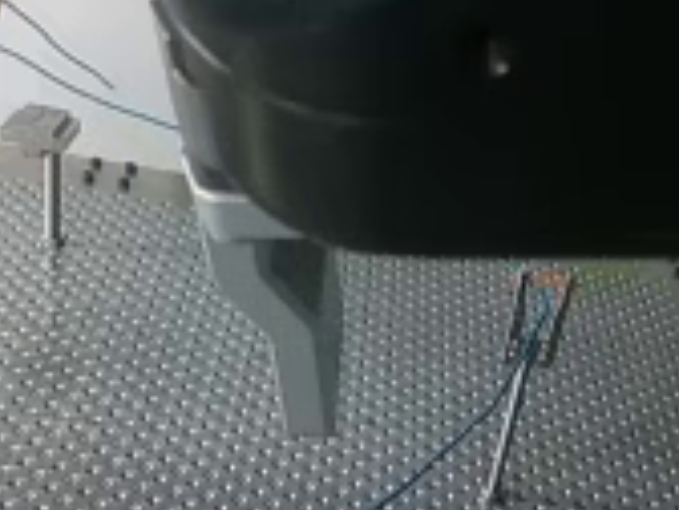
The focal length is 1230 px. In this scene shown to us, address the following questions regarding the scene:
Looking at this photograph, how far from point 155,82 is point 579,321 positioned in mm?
763

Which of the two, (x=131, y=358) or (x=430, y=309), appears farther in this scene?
(x=430, y=309)

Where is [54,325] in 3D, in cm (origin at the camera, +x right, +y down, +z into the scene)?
(-20.0, 5.1, 88.9)

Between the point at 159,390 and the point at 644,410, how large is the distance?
1.154 feet

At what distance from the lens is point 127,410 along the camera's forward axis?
2.661 ft

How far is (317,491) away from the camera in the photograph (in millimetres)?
763

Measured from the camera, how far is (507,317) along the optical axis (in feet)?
3.23

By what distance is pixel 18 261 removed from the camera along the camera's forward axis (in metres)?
0.96

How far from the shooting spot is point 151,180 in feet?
3.64

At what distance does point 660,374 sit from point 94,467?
44.0 centimetres

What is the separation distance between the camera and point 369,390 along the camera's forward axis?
2.850 ft

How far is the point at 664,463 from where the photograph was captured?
2.740 ft

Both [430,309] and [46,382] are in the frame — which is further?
[430,309]

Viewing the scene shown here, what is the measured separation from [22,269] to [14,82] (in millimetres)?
686

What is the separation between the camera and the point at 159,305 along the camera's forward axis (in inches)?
36.55

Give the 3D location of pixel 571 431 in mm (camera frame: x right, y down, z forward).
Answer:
(165, 125, 857)

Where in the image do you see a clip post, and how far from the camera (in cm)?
(515, 394), 74.3 cm
